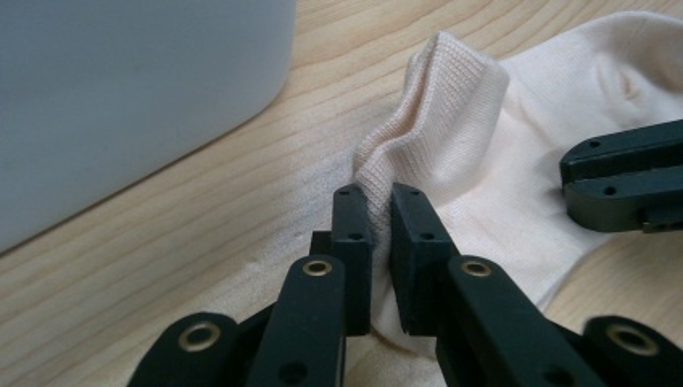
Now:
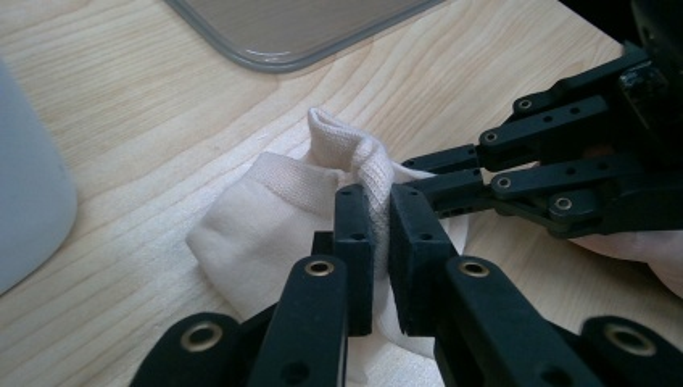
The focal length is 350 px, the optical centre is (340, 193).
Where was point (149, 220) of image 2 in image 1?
[343, 94]
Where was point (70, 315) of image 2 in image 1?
[280, 162]
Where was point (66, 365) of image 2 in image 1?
[281, 203]
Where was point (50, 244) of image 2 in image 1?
[270, 91]
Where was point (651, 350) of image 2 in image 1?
on the gripper
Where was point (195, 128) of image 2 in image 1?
[380, 23]
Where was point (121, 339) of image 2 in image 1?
[326, 192]
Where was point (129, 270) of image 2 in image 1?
[329, 134]
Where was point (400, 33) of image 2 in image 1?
out of view
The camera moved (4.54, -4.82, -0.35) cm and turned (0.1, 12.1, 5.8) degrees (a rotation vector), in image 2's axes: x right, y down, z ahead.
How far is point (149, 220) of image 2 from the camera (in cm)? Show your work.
Match in image 1: (343, 94)
Lens distortion: small
Corrected for the turn = (343, 94) rotated by (-0.1, -12.1, -5.8) degrees = (258, 96)
Parallax in y = 96 − 220 = -124 px
Pixels from centre = 96 − 193 = -97 px
Depth = (focal length × move down − pixels from centre × move ahead) / parallax = (350 × (-4.82) − (-97) × (-0.35)) / (-124) = (-1687 − 33.95) / (-124) = -1720.95 / (-124) = 13.9 cm
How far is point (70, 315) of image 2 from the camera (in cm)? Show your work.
Match in image 1: (280, 162)
Lens distortion: small
Corrected for the turn = (280, 162) rotated by (-0.1, -12.1, -5.8) degrees = (197, 171)
Parallax in y = 171 − 315 = -144 px
Pixels from centre = 171 − 193 = -22 px
Depth = (focal length × move down − pixels from centre × move ahead) / parallax = (350 × (-4.82) − (-22) × (-0.35)) / (-144) = (-1687 − 7.7) / (-144) = -1694.7 / (-144) = 11.8 cm
